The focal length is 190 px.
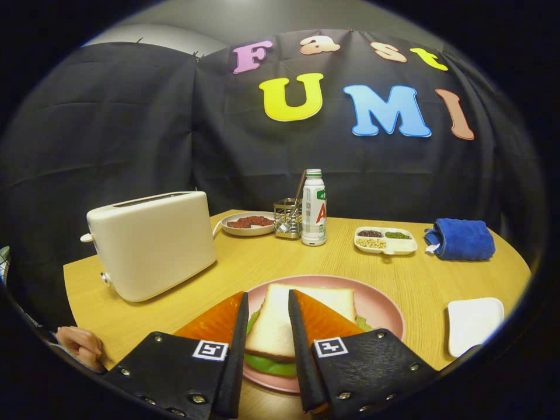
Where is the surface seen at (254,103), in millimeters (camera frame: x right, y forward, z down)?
(-50, 339, -256)

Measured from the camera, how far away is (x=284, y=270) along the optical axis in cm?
15.1

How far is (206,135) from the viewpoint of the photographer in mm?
386

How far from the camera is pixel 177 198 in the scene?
0.118 meters

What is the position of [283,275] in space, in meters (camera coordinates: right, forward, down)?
(0.004, 0.144, 0.059)

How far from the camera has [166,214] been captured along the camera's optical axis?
11.0cm

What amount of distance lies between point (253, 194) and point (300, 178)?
0.333ft

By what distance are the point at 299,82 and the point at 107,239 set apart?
40.8 cm

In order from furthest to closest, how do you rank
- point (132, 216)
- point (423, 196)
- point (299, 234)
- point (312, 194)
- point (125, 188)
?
point (125, 188) > point (423, 196) > point (299, 234) > point (312, 194) > point (132, 216)

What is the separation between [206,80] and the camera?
364 mm

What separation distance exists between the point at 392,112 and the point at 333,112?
4.29 inches

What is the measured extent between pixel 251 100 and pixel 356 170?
268 mm

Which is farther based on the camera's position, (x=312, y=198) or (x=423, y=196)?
(x=423, y=196)

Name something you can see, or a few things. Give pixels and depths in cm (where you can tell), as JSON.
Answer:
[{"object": "white tray", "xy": [474, 324]}, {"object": "white toaster", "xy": [151, 245], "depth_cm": 10.2}, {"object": "wooden worktop", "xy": [431, 274]}, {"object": "top bread slice", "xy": [277, 320]}, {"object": "pink plate", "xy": [385, 309], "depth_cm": 8.2}, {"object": "leafy greens", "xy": [270, 366]}]

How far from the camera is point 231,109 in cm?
35.7

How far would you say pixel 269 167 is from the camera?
1.158 ft

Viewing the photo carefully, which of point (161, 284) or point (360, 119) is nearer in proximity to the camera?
point (161, 284)

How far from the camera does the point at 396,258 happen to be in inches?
5.84
